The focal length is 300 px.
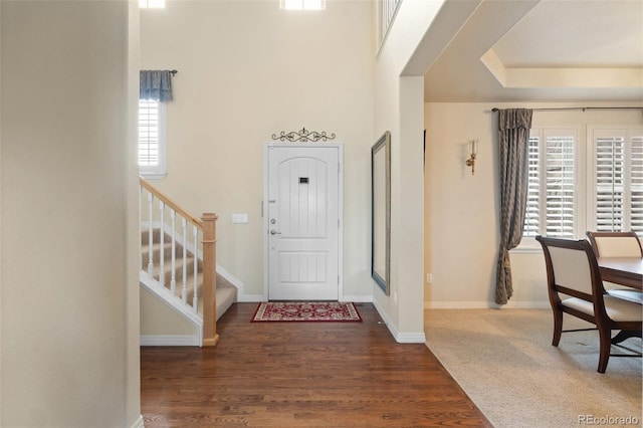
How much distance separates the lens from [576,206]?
12.9 ft

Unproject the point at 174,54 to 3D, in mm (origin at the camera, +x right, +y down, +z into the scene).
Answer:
(-2018, -2183, 4133)

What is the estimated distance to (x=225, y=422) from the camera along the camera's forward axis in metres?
1.80

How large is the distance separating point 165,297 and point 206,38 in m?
3.46

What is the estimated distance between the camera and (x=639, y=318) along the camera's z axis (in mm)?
2297

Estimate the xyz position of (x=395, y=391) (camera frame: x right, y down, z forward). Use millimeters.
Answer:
(513, 1233, 2096)

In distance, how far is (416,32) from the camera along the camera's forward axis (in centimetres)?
231

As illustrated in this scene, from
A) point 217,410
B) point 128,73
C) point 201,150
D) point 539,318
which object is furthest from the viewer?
point 201,150

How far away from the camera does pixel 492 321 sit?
348cm

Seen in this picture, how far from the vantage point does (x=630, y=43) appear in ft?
10.3

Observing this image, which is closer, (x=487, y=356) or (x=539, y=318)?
(x=487, y=356)

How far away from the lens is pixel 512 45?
3123mm

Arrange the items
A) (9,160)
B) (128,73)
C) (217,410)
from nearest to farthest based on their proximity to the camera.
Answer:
(9,160), (128,73), (217,410)

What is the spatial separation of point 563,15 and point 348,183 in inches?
106

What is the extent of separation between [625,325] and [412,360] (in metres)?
1.63

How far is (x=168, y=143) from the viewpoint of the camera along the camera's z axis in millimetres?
4164

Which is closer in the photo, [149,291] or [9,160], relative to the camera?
[9,160]

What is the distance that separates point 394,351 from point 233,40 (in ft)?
14.1

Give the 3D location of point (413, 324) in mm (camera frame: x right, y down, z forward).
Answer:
(876, 1048, 2873)

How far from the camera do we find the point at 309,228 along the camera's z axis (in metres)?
4.21

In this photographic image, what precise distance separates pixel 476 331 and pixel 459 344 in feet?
1.49

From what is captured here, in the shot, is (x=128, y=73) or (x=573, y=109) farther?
(x=573, y=109)

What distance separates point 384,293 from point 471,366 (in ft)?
3.86
